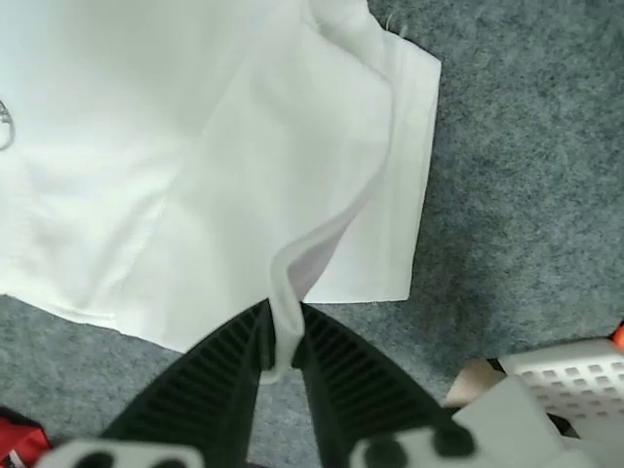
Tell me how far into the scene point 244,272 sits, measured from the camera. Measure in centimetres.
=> Approximately 19.7 centimetres.
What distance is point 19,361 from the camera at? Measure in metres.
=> I'd say 0.233 metres.
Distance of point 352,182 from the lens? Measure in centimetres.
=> Estimated at 18.4 centimetres.
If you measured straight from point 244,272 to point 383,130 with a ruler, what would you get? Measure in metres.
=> I'd say 0.087 metres.
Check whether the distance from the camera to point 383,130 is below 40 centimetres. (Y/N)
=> Y.
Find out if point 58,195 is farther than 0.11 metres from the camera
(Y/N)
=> Y.
